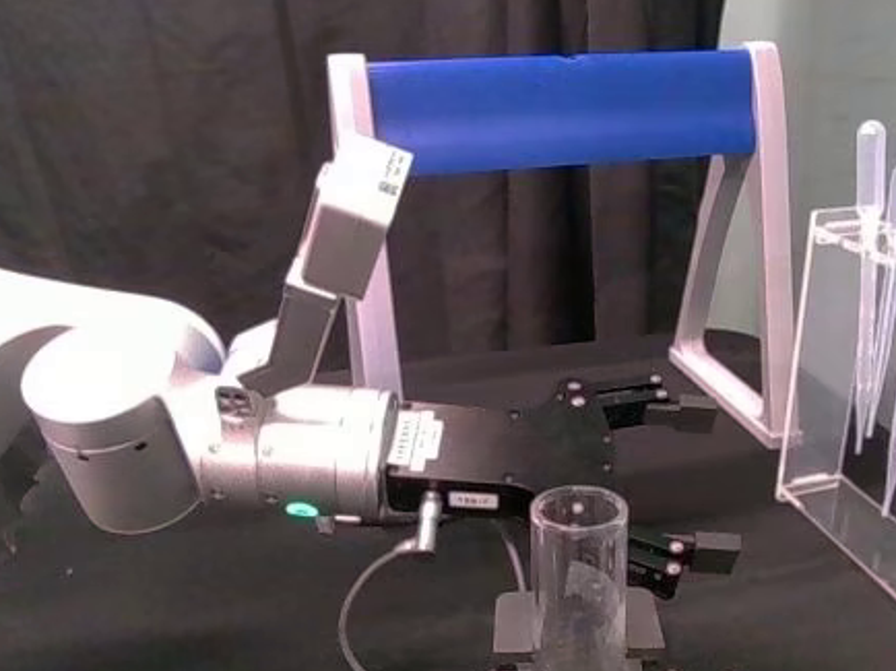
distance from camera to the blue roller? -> About 50.1 cm.
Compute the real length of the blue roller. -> around 25.4 cm
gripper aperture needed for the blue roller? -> It measures about 6.7 cm.
